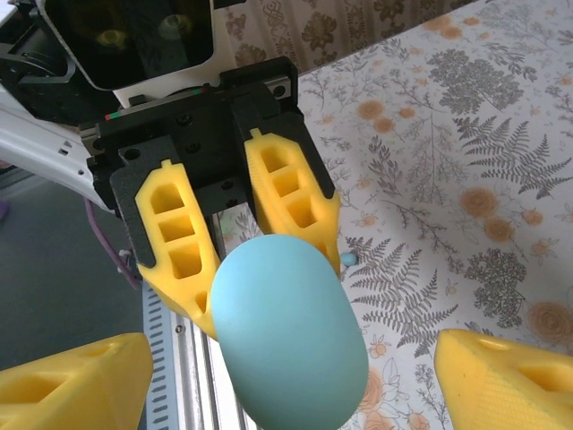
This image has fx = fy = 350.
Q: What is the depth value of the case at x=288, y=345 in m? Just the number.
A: 0.094
